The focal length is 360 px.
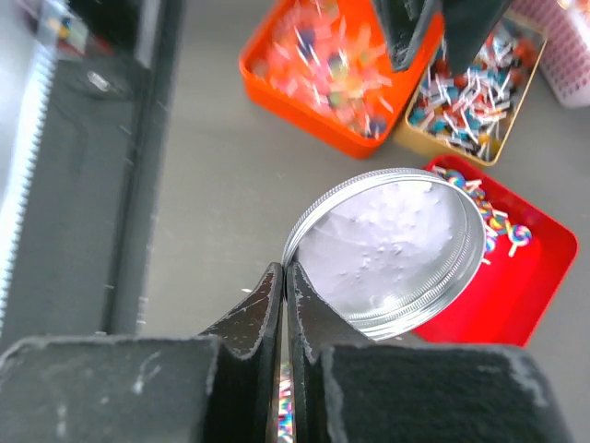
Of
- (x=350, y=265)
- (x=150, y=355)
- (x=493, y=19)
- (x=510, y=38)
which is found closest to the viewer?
(x=150, y=355)

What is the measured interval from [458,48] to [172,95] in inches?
12.53

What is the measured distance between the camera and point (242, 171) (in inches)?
17.02

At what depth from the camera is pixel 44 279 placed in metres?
0.399

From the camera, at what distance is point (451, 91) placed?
44.1 centimetres

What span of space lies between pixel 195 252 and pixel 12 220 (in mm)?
208

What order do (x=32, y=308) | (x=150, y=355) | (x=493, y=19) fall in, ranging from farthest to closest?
(x=32, y=308), (x=493, y=19), (x=150, y=355)

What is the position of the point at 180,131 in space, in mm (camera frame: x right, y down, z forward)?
(-138, -112, 434)

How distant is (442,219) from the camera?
16.0cm

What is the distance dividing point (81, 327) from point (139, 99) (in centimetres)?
27.3

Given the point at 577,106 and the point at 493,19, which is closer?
the point at 493,19

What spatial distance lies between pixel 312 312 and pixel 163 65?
444 mm

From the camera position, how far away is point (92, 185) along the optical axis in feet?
1.360

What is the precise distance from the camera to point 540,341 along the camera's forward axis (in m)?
0.430

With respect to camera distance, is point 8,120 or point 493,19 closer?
point 493,19

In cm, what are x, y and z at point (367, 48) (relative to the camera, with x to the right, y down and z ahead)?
(9.1, -22.1, 45.1)

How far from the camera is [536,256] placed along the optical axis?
0.432m

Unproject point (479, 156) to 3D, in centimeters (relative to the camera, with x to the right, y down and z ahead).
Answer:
(22.5, -8.3, 43.7)

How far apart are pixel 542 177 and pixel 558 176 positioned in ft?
0.070

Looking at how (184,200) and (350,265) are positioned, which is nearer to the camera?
(350,265)

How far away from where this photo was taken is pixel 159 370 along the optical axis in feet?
0.117

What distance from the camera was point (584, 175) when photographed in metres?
0.457

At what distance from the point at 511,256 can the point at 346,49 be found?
0.322m
